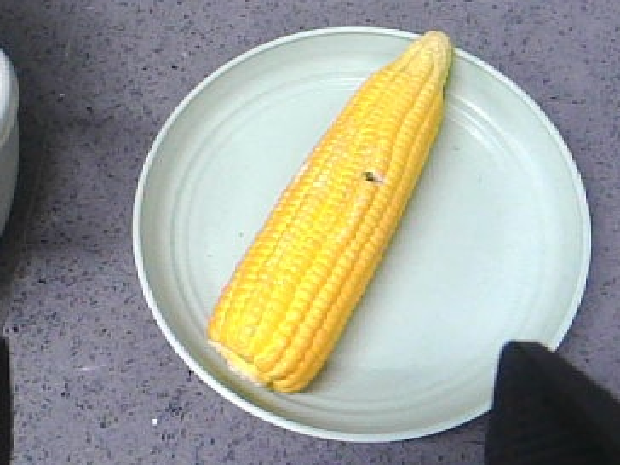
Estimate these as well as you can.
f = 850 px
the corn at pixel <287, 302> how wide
approximately 0.046 metres
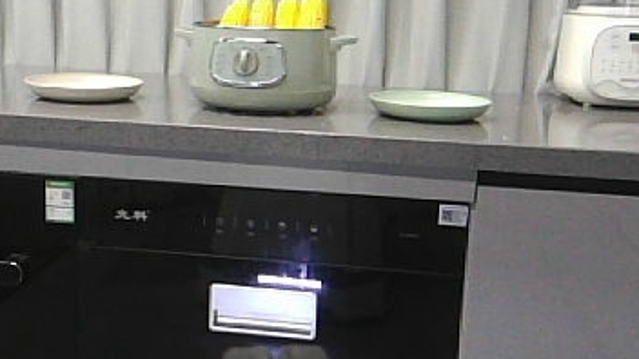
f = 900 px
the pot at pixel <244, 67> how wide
approximately 0.126 metres
